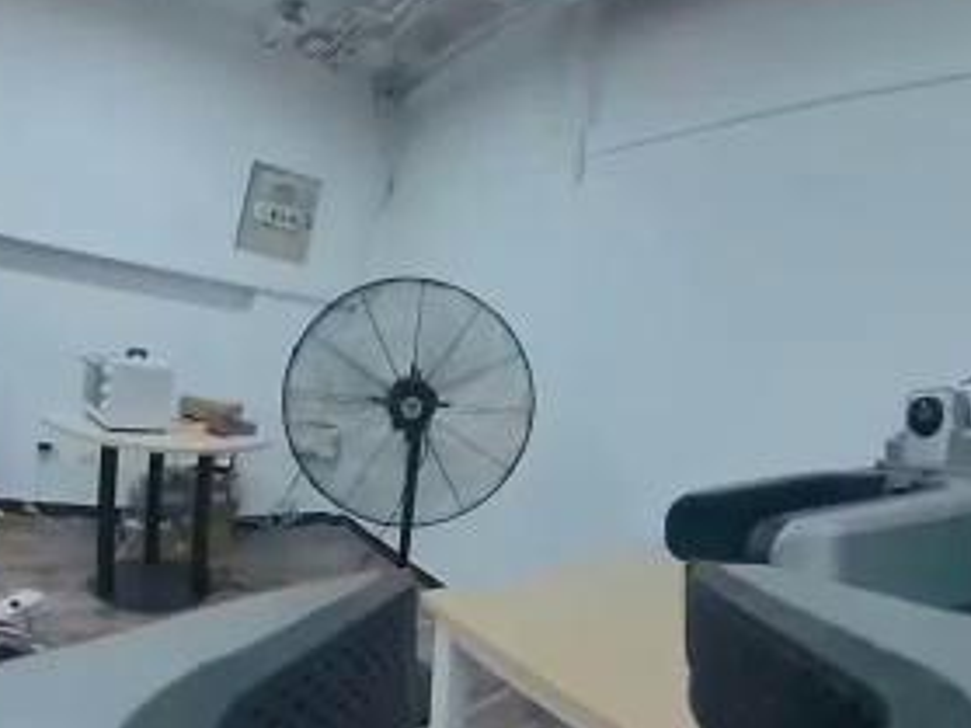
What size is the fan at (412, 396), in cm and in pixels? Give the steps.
Physical size ~ 79.7 cm
Edge pixels: (319, 490), (494, 315)
Size in pixels = sqrt((494 - 319)**2 + (490 - 315)**2) = 247 px
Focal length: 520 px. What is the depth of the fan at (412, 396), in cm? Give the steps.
Depth = focal length * physical size / size in pixels = 520 * 79.7 / 247 = 167.8 cm
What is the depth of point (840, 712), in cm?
6.0
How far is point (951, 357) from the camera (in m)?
1.241
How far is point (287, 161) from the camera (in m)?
3.191
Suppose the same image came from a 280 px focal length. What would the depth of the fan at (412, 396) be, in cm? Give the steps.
Depth = focal length * physical size / size in pixels = 280 * 79.7 / 247 = 90.3 cm
